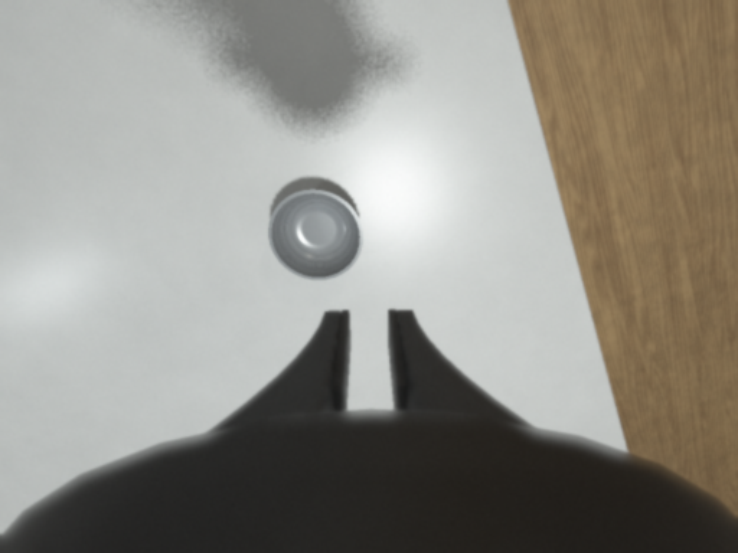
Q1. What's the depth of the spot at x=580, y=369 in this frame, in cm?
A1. around 40.6 cm

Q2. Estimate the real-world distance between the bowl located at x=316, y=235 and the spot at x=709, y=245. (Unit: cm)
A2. around 127.5 cm

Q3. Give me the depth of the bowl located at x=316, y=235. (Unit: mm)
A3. around 330 mm

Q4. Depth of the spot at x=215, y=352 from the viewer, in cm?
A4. around 38.9 cm

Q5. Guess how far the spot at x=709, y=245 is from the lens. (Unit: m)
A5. around 1.031 m

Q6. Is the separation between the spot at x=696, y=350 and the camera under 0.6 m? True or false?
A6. false

